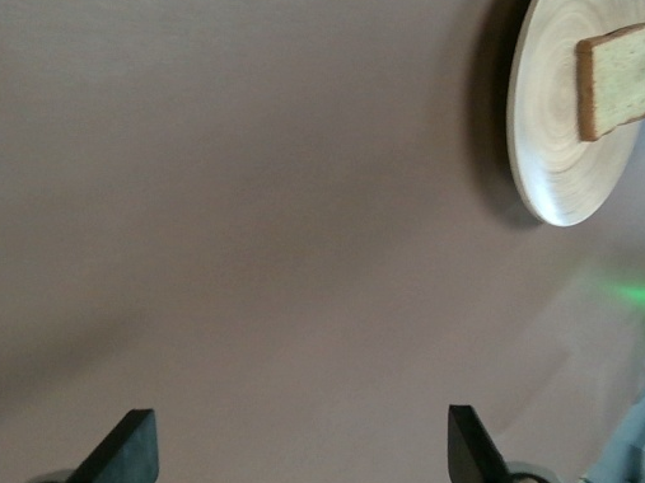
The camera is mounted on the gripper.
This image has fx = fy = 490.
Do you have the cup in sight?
no
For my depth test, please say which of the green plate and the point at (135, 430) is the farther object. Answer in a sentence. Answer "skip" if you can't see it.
skip
Give the pixel coordinates of a plate. Answer "skip" if you can't see it.
(556, 162)
Give the depth of the point at (146, 251) relative to the camera. No need to be exact. Answer in a sentence.
The depth is 30 cm.
